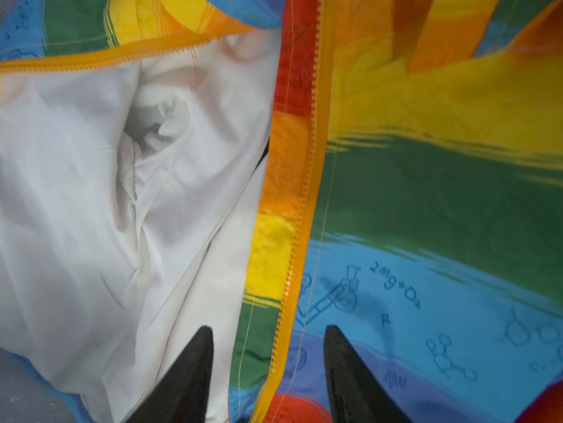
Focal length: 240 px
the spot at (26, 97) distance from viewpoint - 16.6 cm.
